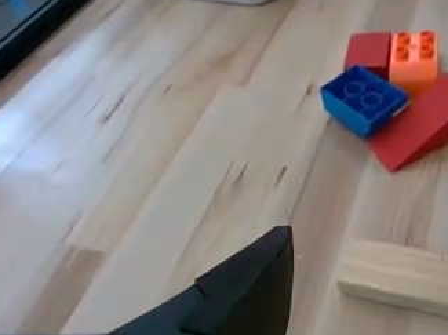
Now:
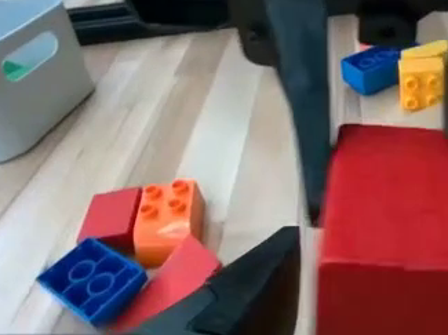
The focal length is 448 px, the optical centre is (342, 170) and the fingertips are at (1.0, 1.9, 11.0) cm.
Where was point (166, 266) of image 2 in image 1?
[420, 97]
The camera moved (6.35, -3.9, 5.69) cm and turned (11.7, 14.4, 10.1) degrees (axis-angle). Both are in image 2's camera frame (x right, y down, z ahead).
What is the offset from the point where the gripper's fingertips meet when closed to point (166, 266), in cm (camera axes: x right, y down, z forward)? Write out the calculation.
In image 1: (420, 97)
Lens distortion: small
Without the rotation = (420, 97) rotated by (-11.7, -14.4, -10.1) degrees = (301, 187)
Parallax in x = 301 - 166 = 135 px
Pixels from centre = 301 - 342 = -41 px
Depth = (focal length * move right - pixels from centre * move ahead) / parallax = (448 * 6.35 - (-41) * 5.69) / 135 = (2844.8 - (-233.29)) / 135 = 3078.09 / 135 = 22.8 cm
Right of the camera = (x - centre x) * depth / focal length = (166 - 342) * 22.8 / 448 = -9.0 cm
Down from the camera = (y - centre y) * depth / focal length = (266 - 170) * 22.8 / 448 = 4.9 cm
Offset = (right, down, depth) - fingertips = (-9.0, 4.9, 22.8) - (1.0, 1.9, 11.0) = (-10.0, 3.0, 11.8) cm
Is that point where the fingertips would close? no
